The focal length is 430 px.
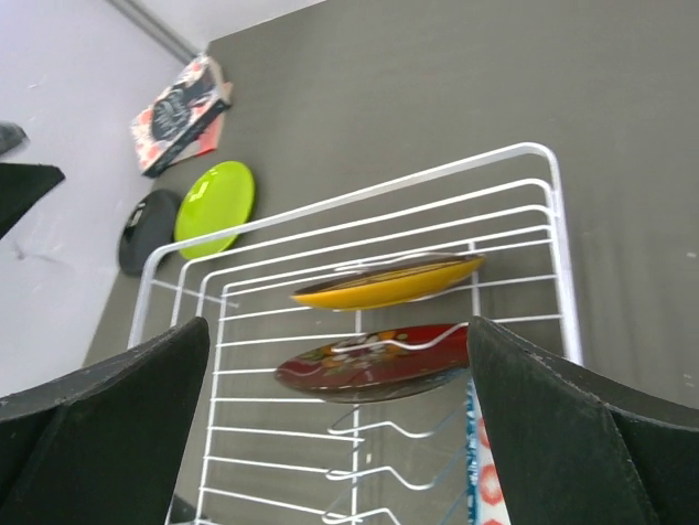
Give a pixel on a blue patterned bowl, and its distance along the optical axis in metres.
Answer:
[482,485], 0.201 metres

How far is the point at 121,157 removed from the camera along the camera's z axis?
2.593 feet

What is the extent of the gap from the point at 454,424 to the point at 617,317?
0.479 feet

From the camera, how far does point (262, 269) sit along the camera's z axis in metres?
0.526

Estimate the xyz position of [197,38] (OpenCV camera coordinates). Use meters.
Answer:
(-0.292, -0.432, 0.828)

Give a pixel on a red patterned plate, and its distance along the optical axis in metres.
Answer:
[376, 361], 0.280 metres

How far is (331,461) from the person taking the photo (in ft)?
1.283

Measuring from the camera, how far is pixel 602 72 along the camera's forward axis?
0.378 m

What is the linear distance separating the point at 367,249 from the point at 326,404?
159 millimetres

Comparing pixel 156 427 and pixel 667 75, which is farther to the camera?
pixel 667 75

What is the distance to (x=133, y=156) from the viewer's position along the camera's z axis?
808mm

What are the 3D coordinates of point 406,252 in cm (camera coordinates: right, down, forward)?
(5.6, -1.0, 42.5)

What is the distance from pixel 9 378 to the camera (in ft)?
2.242

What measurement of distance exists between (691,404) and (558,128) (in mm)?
239

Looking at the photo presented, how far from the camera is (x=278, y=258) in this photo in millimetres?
515

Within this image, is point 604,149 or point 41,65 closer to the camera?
point 604,149

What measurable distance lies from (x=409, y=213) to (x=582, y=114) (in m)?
0.175

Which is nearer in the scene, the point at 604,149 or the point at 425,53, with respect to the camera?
the point at 604,149

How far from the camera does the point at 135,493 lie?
0.095 m

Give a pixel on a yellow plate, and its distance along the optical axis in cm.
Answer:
[386, 282], 27.4 cm
